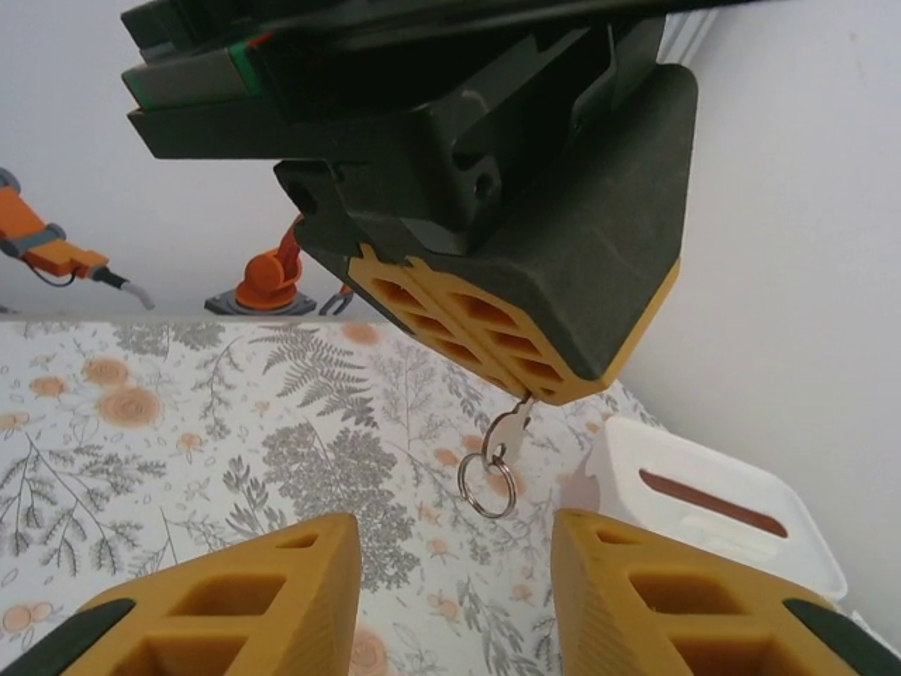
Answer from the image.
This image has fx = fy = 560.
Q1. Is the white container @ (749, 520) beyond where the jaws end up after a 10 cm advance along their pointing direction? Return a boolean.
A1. True

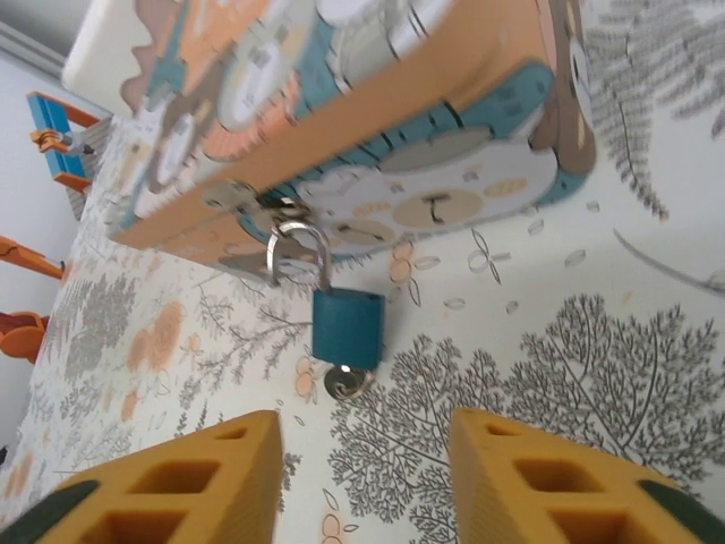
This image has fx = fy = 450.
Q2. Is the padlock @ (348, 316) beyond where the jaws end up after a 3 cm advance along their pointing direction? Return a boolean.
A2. True

